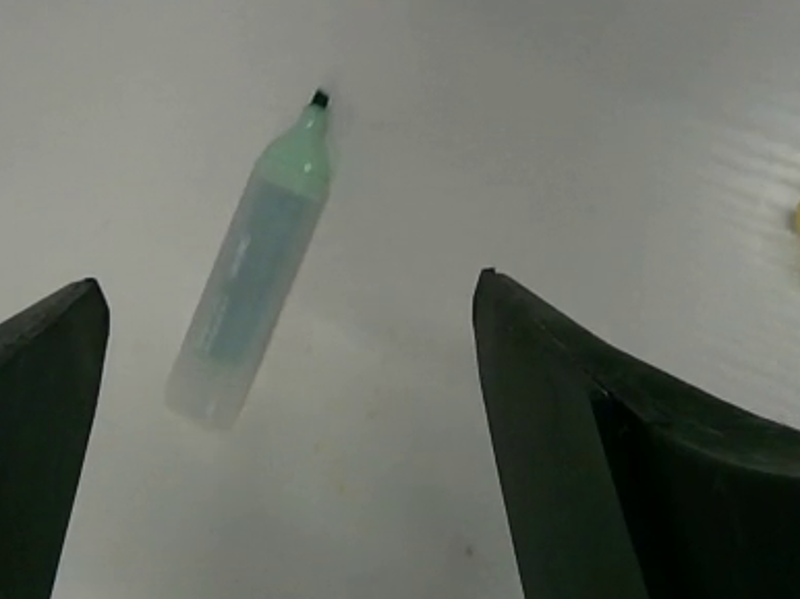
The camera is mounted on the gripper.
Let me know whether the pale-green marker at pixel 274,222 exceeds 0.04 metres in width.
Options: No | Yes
No
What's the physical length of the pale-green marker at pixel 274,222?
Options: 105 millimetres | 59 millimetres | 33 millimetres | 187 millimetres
105 millimetres
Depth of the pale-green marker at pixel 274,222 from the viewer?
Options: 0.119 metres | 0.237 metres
0.237 metres
